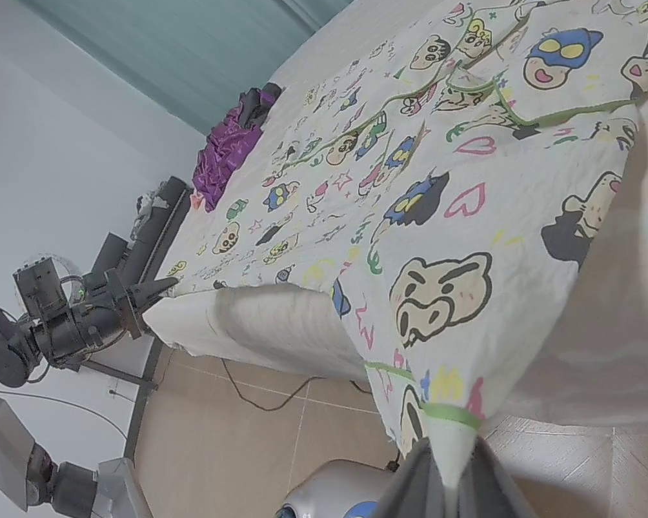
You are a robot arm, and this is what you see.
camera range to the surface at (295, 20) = 67.7 in
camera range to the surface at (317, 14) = 64.8 in
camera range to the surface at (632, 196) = 4.3 in
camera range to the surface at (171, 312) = 32.5 in
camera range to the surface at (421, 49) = 12.6 in
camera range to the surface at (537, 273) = 3.4 in
